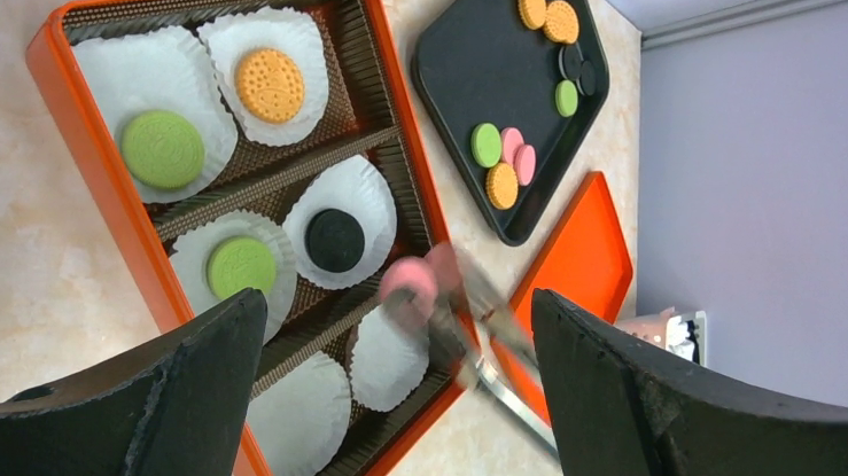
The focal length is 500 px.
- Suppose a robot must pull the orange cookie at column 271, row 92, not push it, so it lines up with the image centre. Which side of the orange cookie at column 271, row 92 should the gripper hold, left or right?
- right
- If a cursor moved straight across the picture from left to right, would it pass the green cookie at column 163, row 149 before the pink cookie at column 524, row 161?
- yes
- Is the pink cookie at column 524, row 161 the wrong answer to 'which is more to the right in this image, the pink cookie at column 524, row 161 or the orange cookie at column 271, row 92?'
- no
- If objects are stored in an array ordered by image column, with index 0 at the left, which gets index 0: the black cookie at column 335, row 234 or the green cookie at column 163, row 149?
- the green cookie
